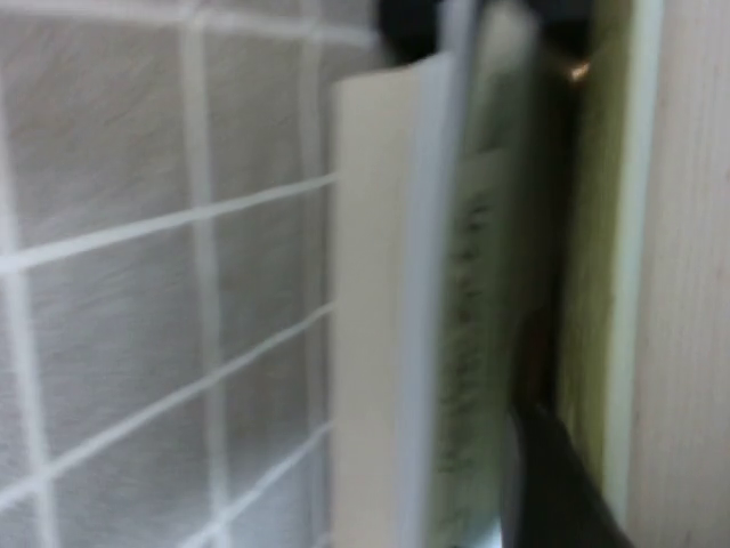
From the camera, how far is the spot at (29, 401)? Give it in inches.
The camera is 5 in from the spot at (29, 401).
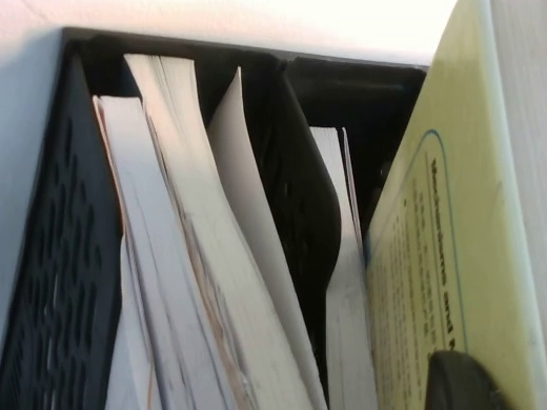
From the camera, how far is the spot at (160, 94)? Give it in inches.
The camera is 9 in from the spot at (160, 94).
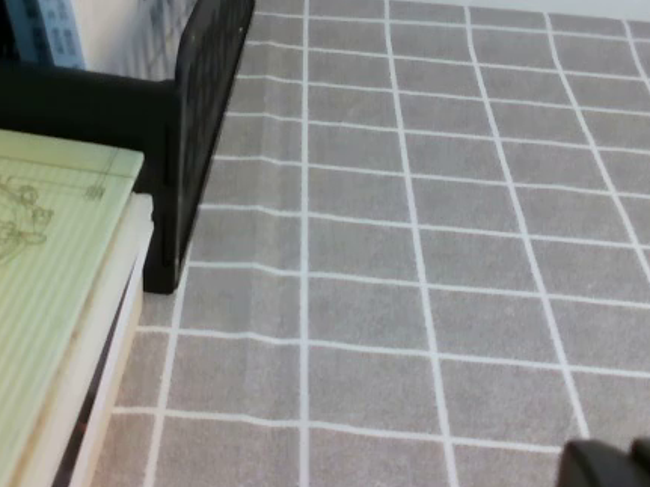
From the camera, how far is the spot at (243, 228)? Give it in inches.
The camera is 15 in from the spot at (243, 228).
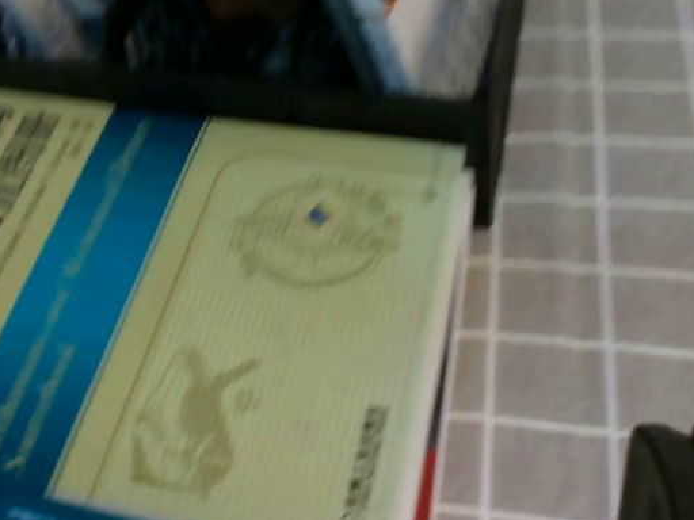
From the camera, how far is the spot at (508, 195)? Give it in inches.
The camera is 16 in from the spot at (508, 195).
